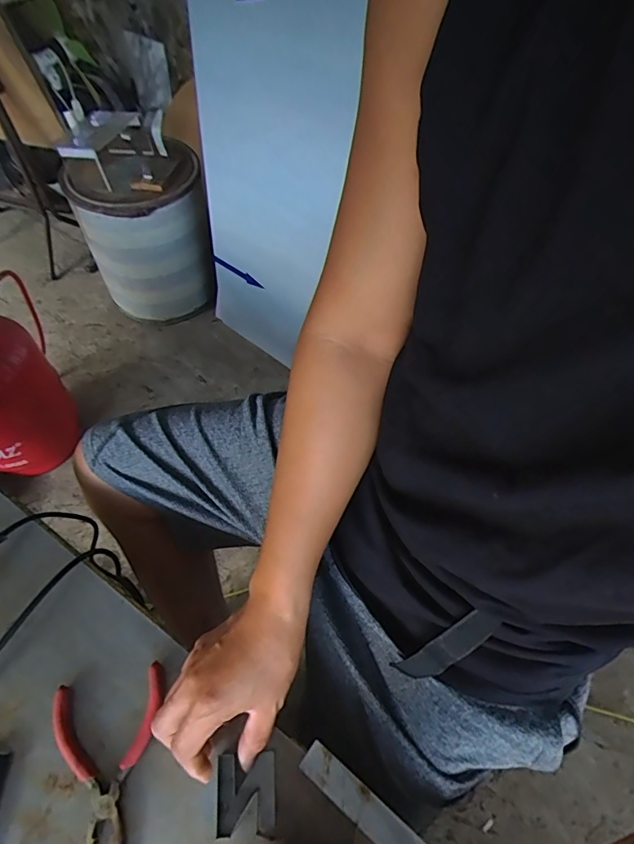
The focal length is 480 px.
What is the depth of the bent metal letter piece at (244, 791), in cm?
39.6
